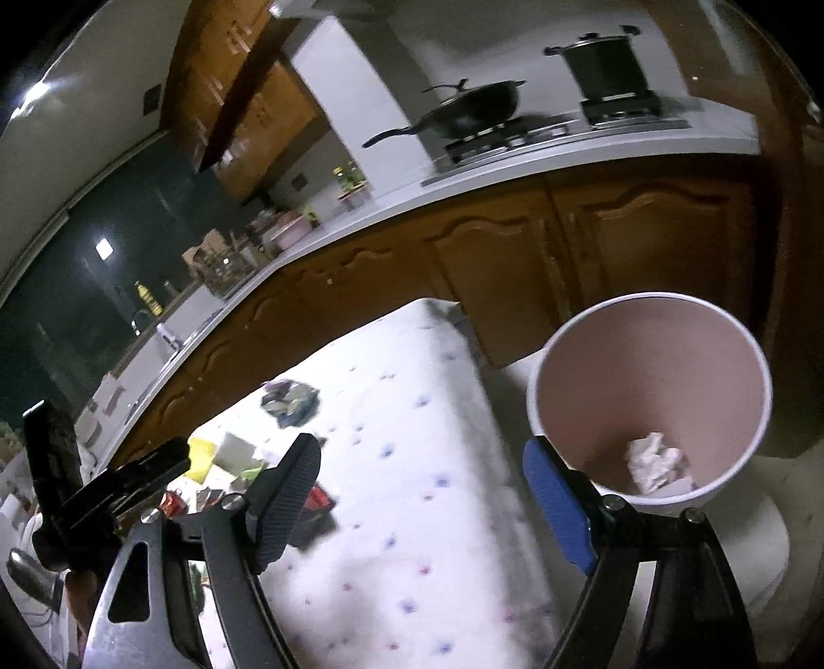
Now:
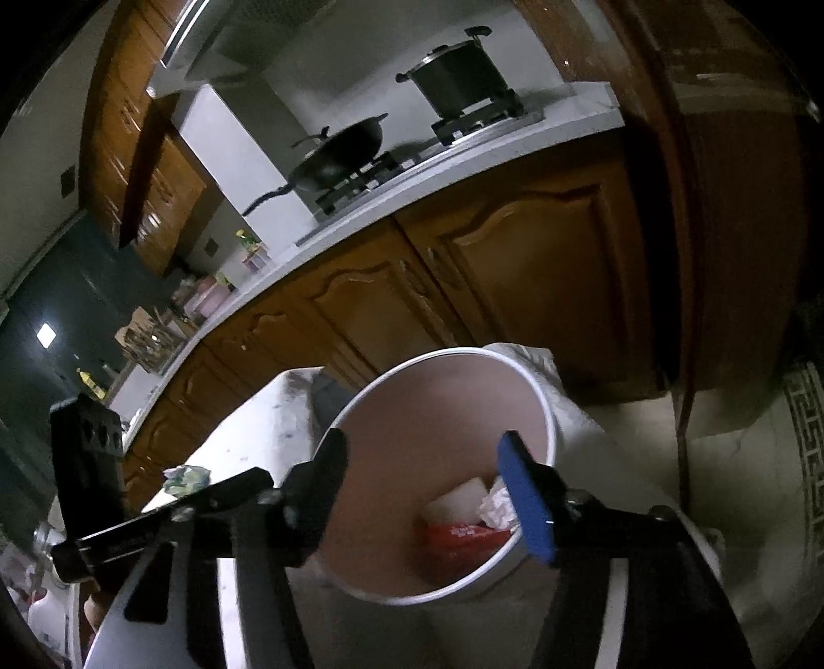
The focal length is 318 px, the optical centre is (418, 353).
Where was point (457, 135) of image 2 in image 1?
[605, 118]
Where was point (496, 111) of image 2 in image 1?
[638, 107]
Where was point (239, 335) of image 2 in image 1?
[327, 268]
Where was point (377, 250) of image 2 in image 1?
[517, 204]
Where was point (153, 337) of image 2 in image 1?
[225, 261]
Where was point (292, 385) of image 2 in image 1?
[432, 312]
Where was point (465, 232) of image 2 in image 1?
[608, 208]
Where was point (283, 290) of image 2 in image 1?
[397, 227]
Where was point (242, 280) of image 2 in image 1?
[331, 217]
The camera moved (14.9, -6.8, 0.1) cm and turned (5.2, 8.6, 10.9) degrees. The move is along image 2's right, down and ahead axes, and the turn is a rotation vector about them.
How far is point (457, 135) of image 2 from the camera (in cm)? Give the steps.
Same point in image 1: (605, 118)
Lens distortion: too large to triangulate
Estimated depth ≈ 60.1 cm
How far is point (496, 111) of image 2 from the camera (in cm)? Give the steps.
Same point in image 1: (638, 107)
Lens distortion: too large to triangulate
Estimated depth ≈ 54.1 cm
